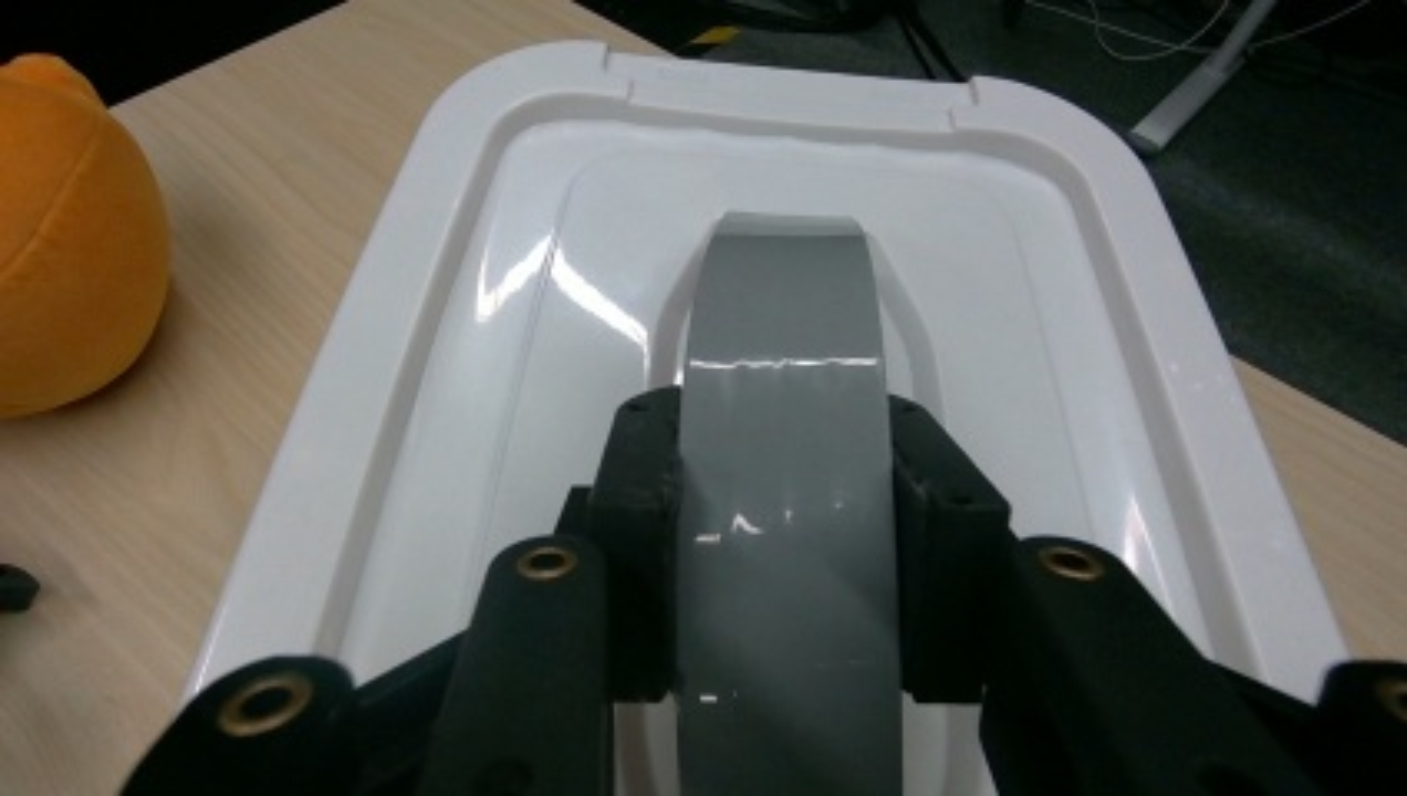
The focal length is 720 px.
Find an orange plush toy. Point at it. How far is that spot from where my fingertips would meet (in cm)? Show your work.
Where the fingertips would meet: pixel (759, 439), depth ≈ 11.2 cm
Orange plush toy: pixel (84, 237), depth ≈ 25.8 cm
Ahead = object depth - fingertip depth = 25.8 - 11.2 = 14.6 cm
Right of the fingertips ≈ -23.2 cm
Down from the fingertips ≈ -6.4 cm
Straight-line distance = sqrt(ahead^2 + right^2 + down^2) = sqrt(14.6^2 + (-23.2)^2 + (-6.4)^2) = 28.1 cm
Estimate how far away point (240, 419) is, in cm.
30.6
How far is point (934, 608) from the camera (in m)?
0.078
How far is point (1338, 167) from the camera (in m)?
1.464
